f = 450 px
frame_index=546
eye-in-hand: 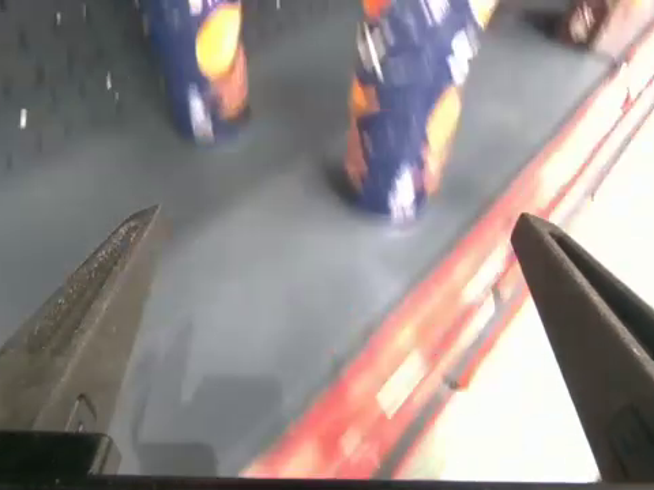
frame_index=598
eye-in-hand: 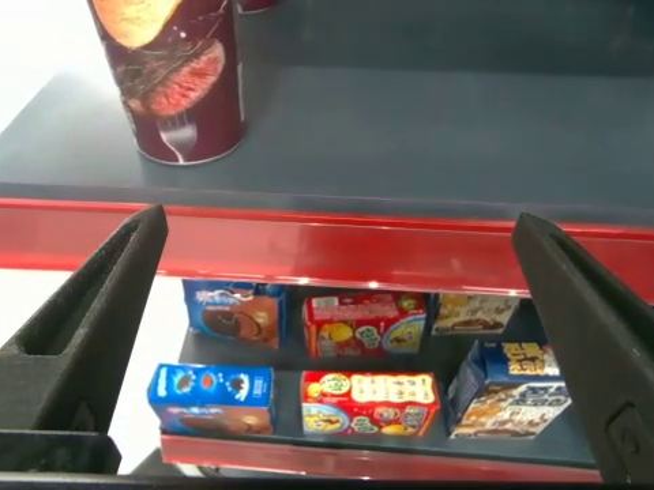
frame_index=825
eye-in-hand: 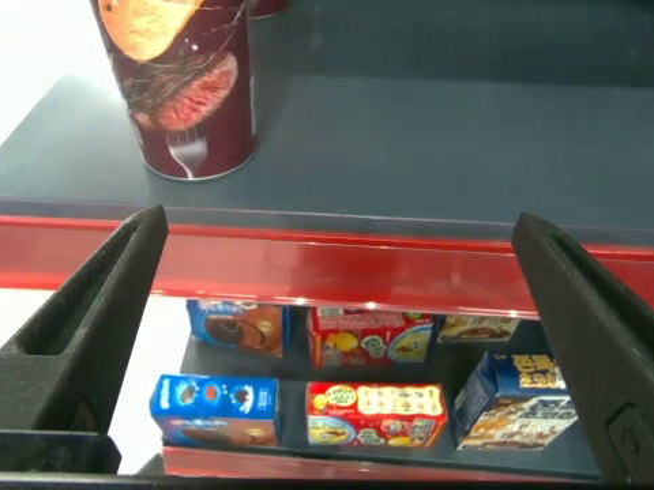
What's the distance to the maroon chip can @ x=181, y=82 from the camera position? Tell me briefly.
Roughly 185 mm from the viewpoint.

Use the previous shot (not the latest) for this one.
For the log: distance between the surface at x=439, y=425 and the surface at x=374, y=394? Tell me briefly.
Around 96 mm, point to point.

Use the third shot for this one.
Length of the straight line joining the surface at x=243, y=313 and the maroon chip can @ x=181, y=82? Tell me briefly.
roughly 345 mm

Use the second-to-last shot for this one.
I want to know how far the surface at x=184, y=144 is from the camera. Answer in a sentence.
That's 220 mm.

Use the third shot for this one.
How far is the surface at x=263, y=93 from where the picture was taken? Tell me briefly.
276 mm from the camera.

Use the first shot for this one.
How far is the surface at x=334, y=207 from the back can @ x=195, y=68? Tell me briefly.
Close to 144 mm.

